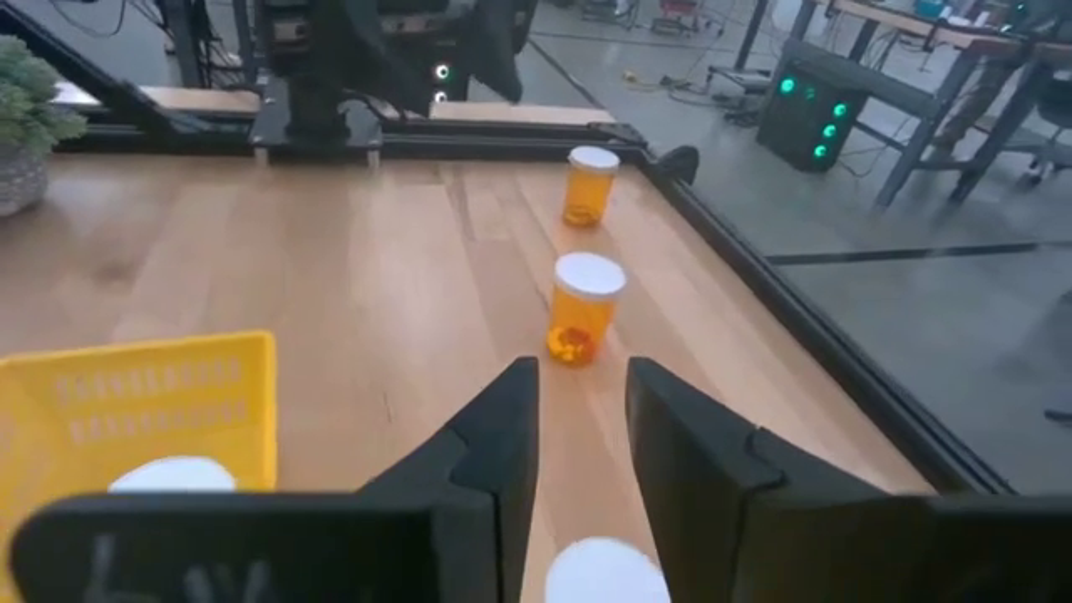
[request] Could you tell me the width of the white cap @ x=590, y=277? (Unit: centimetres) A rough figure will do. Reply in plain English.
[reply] The white cap @ x=590, y=277 is approximately 4 cm in width.
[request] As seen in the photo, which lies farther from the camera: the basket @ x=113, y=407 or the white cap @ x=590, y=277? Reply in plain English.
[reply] Of the basket @ x=113, y=407 and the white cap @ x=590, y=277, the one farther from the camera is the white cap.
